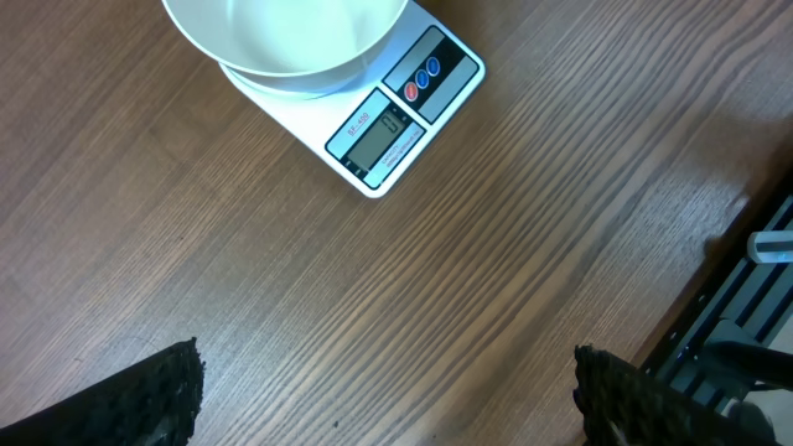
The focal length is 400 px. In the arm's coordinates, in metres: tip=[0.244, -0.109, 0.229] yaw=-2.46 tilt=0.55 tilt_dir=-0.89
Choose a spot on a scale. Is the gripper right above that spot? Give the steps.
Scale: pixel (367, 125)
Where the gripper would land: (398, 292)
Gap right in the image ≈ -0.025 m
Gap up in the image ≈ 0.135 m
Image right, in the arm's axes = (cos(yaw), sin(yaw)) = (cos(-2.46), sin(-2.46)) = (-0.777, -0.630)
Image up, in the arm's axes = (-sin(yaw), cos(yaw)) = (0.630, -0.777)
Move = gap right * image right + gap up * image up = -0.025 * (-0.777, -0.630) + 0.135 * (0.630, -0.777) = (0.104, -0.089) m
Target = tip + move = (0.244, -0.109) + (0.104, -0.089) = (0.348, -0.198) m
Length of the move = sqrt(0.104^2 + (-0.089)^2) = 0.137 m
Lined up (within 0.02 m)? 0.137 >= 0.02, so no
